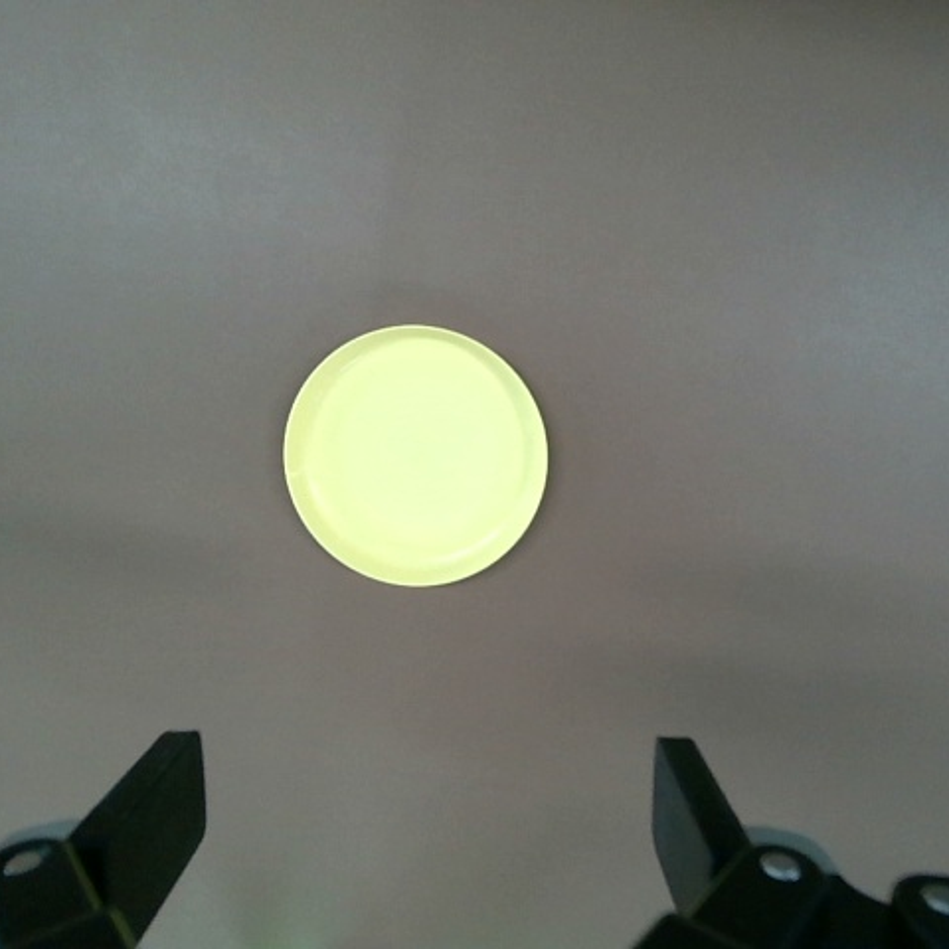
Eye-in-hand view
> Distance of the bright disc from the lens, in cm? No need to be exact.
roughly 55 centimeters
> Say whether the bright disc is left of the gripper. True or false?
true
